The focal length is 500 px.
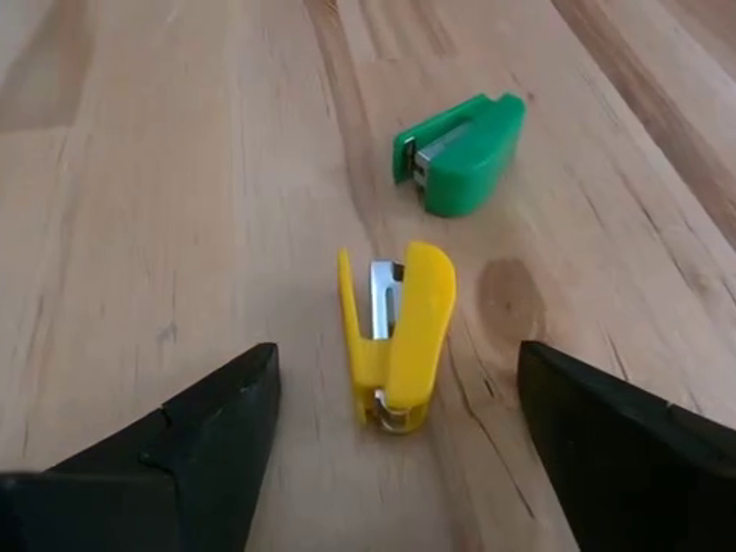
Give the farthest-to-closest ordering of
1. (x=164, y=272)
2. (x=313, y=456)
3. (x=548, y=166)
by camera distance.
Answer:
(x=548, y=166), (x=164, y=272), (x=313, y=456)

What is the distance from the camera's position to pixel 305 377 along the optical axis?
0.117 m

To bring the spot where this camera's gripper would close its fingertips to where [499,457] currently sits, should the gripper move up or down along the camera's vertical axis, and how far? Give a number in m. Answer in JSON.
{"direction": "down", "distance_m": 0.020}

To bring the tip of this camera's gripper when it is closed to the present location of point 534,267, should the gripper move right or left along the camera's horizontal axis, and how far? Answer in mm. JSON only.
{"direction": "right", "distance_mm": 36}

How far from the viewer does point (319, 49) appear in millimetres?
189

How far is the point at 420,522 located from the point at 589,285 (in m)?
0.074

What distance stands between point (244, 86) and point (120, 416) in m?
0.119

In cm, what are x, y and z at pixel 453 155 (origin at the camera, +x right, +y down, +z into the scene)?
(2.3, -3.3, 13.6)

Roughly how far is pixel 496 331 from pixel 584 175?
0.064m

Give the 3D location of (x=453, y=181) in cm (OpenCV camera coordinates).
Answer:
(2.3, -2.5, 13.4)

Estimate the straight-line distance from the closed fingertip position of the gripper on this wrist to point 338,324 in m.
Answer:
0.023

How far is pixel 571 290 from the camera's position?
0.131 meters

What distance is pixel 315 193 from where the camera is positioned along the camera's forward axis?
14.9 centimetres

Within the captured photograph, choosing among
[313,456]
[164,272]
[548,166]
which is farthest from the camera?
[548,166]

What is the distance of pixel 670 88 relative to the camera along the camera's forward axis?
0.178m

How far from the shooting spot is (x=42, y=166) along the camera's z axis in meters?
0.153

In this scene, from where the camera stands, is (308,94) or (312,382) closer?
(312,382)

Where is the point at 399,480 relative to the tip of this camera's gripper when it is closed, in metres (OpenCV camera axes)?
(-0.002, 0.024, -0.005)

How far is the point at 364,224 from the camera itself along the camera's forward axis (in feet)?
0.467

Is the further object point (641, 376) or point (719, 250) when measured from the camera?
point (719, 250)

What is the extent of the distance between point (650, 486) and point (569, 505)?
0.079ft

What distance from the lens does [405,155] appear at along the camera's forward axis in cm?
14.3

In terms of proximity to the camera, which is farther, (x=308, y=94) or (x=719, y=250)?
(x=308, y=94)

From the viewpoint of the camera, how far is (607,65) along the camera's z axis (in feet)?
0.610

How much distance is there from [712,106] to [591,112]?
4.3 cm

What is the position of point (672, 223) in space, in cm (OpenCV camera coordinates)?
(8.7, -1.5, 14.4)
